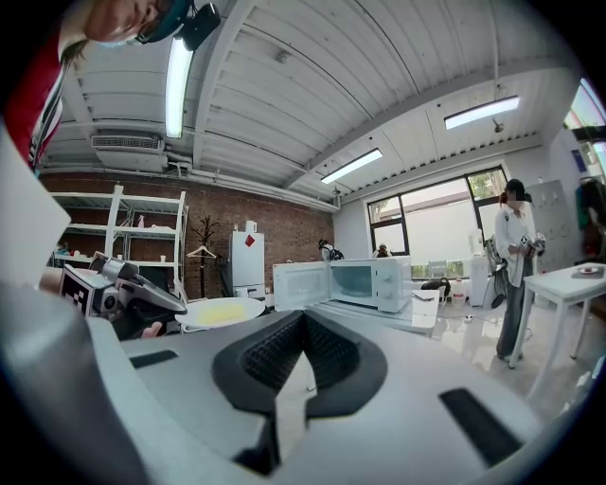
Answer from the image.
Is it more than 2 meters from the camera to point (367, 234)? Reply YES or NO.
Answer:
YES
What is the distance between the camera and point (352, 253)?
Answer:
3.73 meters
Give the 3D distance separating point (368, 126) and point (352, 253).
Answer:
2.95 meters
Has point (202, 159) got more than 3.4 meters of space between it and the camera? Reply YES or NO.
Answer:
NO
Relative to the camera, is point (413, 193) nearer than point (354, 111)? Reply YES or NO.
Answer:
NO
Compute the norm of the vector from point (354, 111) to point (413, 193).
Answer:
2.42 meters
I need to know: is point (187, 226) nearer the camera than point (368, 126) is? Reply YES or NO.
Answer:
NO
